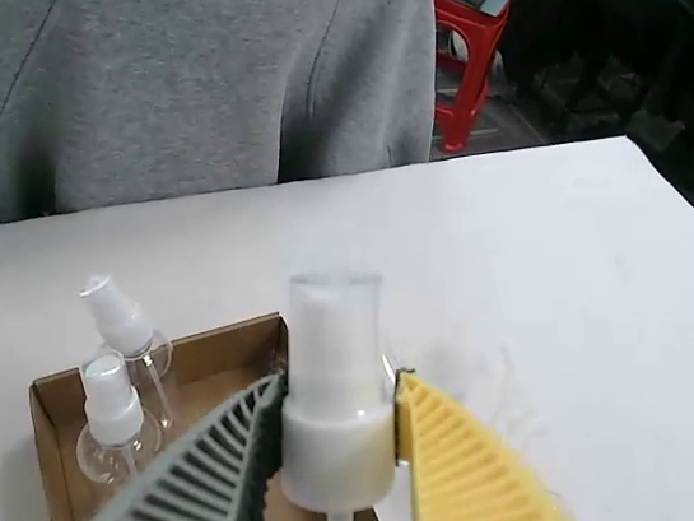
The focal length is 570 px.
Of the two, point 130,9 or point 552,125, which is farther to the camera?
point 552,125

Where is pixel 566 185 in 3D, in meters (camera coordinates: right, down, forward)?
(0.232, -0.079, 0.610)

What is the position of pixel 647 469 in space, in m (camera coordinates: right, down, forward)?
(0.220, 0.153, 0.420)

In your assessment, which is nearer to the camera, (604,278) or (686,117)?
(604,278)

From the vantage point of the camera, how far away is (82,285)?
432 mm

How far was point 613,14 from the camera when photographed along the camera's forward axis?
58.98 inches

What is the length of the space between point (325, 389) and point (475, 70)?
148.9 cm

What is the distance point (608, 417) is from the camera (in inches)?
17.39

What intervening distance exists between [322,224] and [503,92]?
1.471 metres

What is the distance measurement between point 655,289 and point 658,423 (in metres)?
0.143

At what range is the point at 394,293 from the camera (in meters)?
0.478

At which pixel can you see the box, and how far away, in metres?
(49, 401), 0.345 metres

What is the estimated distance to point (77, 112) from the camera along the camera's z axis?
42.4cm

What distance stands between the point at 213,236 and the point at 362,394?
0.391 metres

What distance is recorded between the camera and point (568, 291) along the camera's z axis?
517 mm

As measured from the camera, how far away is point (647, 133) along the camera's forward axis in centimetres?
156.2

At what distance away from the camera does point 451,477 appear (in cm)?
9.0

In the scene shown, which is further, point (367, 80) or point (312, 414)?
point (367, 80)
